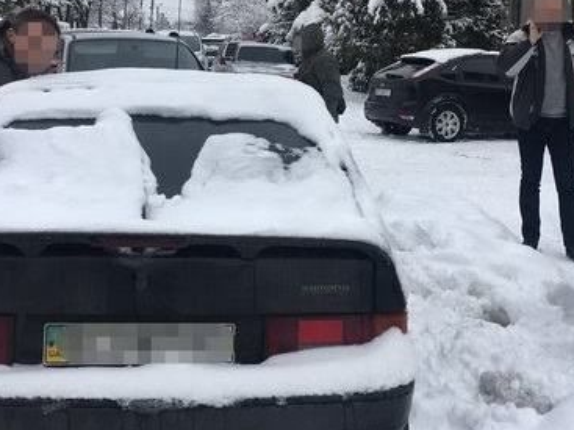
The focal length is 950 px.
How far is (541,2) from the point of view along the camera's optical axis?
637cm

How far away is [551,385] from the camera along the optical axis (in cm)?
467

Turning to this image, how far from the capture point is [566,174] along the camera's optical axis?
651cm

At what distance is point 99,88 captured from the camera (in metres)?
3.93

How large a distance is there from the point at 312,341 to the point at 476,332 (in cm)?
252

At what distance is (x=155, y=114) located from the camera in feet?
12.1

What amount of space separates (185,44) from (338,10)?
15430 millimetres

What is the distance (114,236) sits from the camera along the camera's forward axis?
284 centimetres

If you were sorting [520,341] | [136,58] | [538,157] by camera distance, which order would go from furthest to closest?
[136,58]
[538,157]
[520,341]

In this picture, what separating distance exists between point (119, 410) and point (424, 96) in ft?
42.9

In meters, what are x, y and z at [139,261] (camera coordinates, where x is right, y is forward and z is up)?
(-0.44, 2.85, -0.14)

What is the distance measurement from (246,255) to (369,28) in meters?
22.2

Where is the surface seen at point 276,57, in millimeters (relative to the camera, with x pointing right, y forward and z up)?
(-267, 23114, 3862)

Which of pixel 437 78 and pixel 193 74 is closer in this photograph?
pixel 193 74

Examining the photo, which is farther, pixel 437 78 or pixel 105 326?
pixel 437 78

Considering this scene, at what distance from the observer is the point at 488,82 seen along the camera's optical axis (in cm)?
1551

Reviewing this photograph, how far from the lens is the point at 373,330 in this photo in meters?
3.01

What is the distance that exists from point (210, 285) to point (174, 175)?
2.04 feet

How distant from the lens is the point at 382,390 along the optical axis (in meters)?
2.90

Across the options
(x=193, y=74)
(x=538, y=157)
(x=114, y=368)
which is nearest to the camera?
(x=114, y=368)

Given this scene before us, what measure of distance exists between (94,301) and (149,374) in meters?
0.28

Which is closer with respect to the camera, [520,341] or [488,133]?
[520,341]

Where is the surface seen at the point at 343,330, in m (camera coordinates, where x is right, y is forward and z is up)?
(0.18, 2.98, -0.36)
